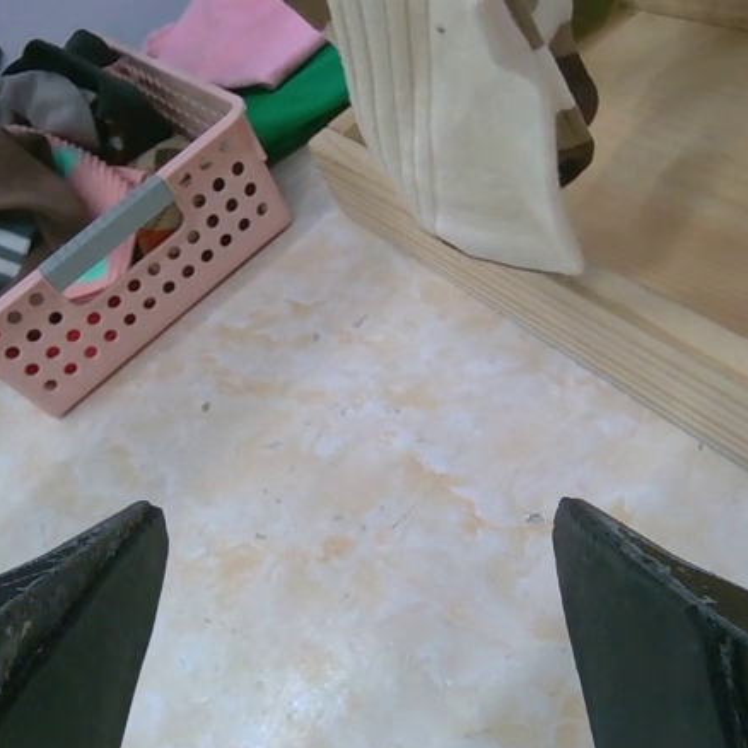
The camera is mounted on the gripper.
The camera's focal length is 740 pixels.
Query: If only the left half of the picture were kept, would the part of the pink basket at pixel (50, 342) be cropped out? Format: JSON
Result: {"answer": "no"}
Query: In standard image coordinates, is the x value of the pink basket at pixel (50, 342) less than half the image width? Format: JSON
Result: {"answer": "yes"}
